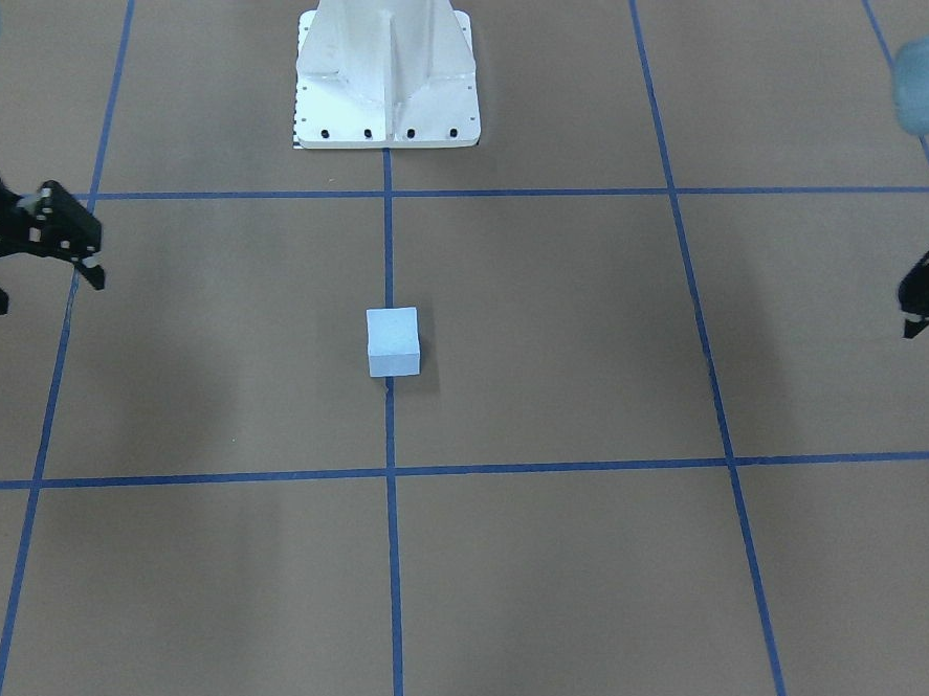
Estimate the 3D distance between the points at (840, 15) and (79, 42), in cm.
120.8
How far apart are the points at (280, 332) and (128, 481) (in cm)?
24.6
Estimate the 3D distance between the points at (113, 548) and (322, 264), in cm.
42.1
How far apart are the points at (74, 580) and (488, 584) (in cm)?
44.2
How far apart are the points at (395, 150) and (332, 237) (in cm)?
17.1
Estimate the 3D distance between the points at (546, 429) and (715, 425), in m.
0.209
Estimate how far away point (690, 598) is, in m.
0.788
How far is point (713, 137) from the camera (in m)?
1.071
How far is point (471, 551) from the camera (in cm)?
80.2
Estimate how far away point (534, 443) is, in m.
0.856
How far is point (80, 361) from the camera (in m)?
0.877
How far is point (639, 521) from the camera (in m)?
0.822
